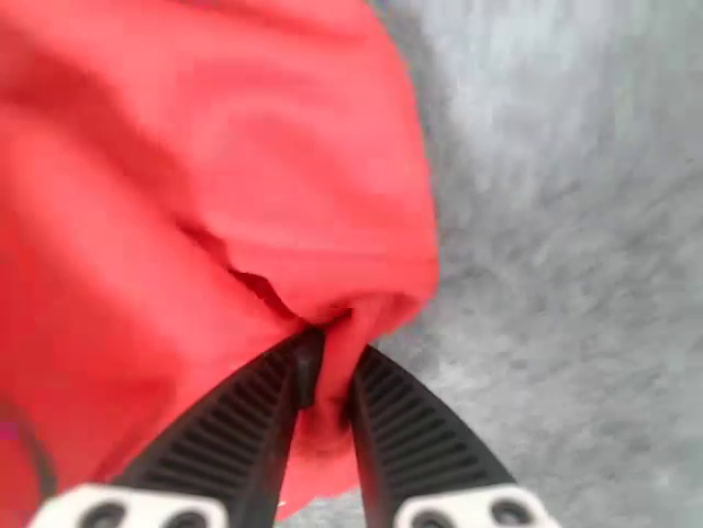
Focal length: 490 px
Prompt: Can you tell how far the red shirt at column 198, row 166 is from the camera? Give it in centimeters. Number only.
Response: 12.2

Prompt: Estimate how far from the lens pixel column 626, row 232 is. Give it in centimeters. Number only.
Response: 14.0

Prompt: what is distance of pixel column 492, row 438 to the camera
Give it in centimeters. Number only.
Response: 16.5

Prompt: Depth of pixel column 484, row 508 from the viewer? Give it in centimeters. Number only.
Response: 7.3

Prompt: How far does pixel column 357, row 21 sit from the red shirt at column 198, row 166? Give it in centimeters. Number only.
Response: 5.1

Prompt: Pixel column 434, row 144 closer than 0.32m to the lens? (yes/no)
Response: Yes.

